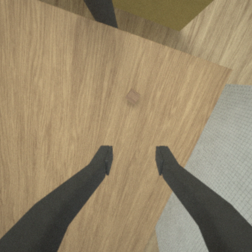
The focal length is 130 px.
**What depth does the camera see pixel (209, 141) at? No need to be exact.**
about 0.72 m

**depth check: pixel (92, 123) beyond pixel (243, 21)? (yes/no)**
no

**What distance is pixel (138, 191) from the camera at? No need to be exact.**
about 0.55 m

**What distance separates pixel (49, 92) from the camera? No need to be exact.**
about 0.41 m

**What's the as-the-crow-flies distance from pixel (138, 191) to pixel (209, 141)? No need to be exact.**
about 0.50 m

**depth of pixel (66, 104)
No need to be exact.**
about 0.42 m

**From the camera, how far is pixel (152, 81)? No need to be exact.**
about 0.39 m

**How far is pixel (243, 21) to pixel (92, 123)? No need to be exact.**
about 1.50 m

